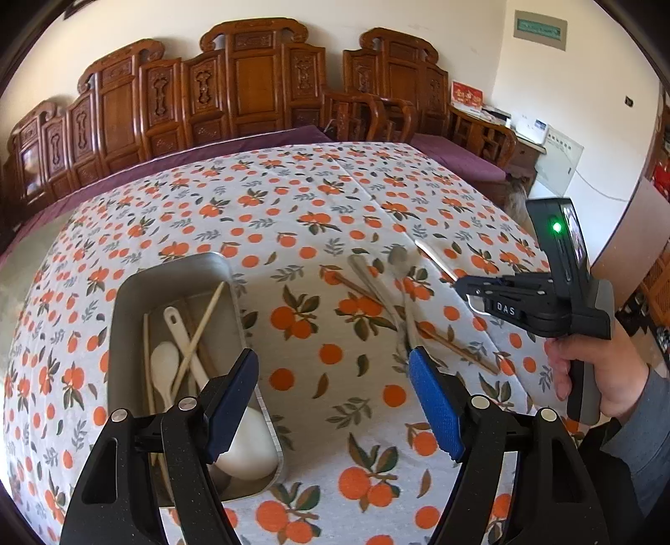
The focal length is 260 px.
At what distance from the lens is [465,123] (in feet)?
3.737

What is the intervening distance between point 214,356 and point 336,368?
0.110 meters

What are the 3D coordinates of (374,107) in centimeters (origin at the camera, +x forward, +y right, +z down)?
(65.7, 12.4, -55.3)

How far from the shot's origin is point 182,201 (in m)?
0.385

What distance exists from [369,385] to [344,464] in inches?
2.76

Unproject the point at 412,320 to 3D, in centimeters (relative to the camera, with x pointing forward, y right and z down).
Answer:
(24.7, 7.8, 3.5)

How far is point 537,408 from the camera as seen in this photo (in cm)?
18.2

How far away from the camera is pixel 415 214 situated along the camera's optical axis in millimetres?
393

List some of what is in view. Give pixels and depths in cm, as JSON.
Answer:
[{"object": "loose utensils", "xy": [377, 287], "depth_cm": 28.0}, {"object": "metal tray", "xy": [176, 268], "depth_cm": 21.7}]

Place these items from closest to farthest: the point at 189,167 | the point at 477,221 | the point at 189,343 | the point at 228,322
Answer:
1. the point at 189,343
2. the point at 228,322
3. the point at 477,221
4. the point at 189,167

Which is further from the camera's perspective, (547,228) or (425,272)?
(425,272)

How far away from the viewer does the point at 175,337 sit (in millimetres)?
203

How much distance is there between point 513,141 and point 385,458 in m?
1.375

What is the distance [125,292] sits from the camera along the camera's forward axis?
189 millimetres

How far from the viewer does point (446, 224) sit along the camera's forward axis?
0.384m

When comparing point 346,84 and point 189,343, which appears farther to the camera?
point 346,84

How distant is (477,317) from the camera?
0.260 meters

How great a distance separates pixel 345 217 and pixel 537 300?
278mm
